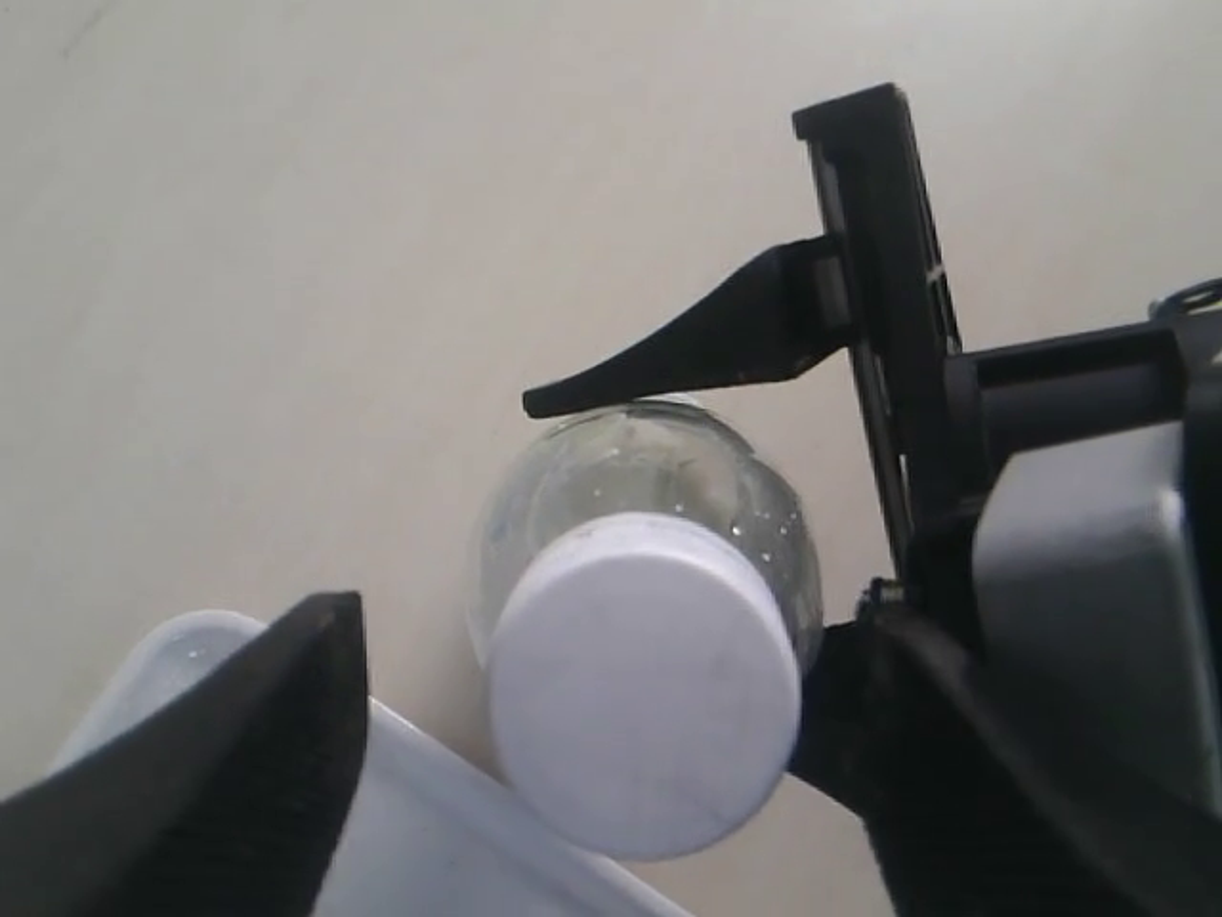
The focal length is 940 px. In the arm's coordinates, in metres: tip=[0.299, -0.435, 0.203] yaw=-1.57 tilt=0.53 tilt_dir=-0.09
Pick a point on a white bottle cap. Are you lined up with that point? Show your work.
White bottle cap: pixel (644, 681)
Going straight down, the gripper lands at: (620, 667)
Offset right in the picture ≈ 0.003 m
Offset up in the picture ≈ -0.001 m
Picture right, in the arm's axes = (cos(yaw), sin(yaw)) = (cos(-1.57), sin(-1.57)) = (0.001, -1.000)
Picture up, in the arm's axes = (-sin(yaw), cos(yaw)) = (1.000, 0.001)
Move = offset right * picture right + offset up * picture up = 0.003 * (0.001, -1.000) + (-0.001) * (1.000, 0.001) = (-0.001, -0.003) m
Target = tip + move = (0.299, -0.435) + (-0.001, -0.003) = (0.298, -0.438) m
Length of the move = sqrt((-0.001)^2 + (-0.003)^2) = 0.003 m
Lined up (within 0.02 m)? 0.003 < 0.02, so yes
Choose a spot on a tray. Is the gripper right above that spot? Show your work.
Tray: pixel (182, 648)
Going straight down, the gripper lands at: (620, 667)
Offset right in the picture ≈ -0.139 m
Offset up in the picture ≈ -0.014 m, ignoring height (the point only appears above the landing spot because of the viewpoint)
Picture right, in the arm's axes = (cos(yaw), sin(yaw)) = (cos(-1.57), sin(-1.57)) = (0.001, -1.000)
Picture up, in the arm's axes = (-sin(yaw), cos(yaw)) = (1.000, 0.001)
Move = offset right * picture right + offset up * picture up = -0.139 * (0.001, -1.000) + (-0.014) * (1.000, 0.001) = (-0.014, 0.139) m
Target = tip + move = (0.299, -0.435) + (-0.014, 0.139) = (0.285, -0.296) m
Length of the move = sqrt((-0.014)^2 + 0.139^2) = 0.140 m
Lined up (within 0.02 m)? 0.140 >= 0.02, so no
